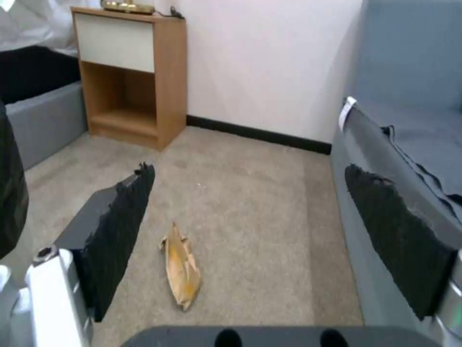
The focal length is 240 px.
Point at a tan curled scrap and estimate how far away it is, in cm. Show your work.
Position in the image: (181, 266)
Edges: (166, 270), (196, 262)
Span in pixels = sqrt((196 - 166)^2 + (270 - 262)^2) = 31 px
Actual span ≈ 7.6 cm
Distance from the camera = focal length * actual span / span in pixels = 240 * 7.6 / 31 = 58.8 cm
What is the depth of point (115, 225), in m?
0.085
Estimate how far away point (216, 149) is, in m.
1.188
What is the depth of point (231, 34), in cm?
118.3
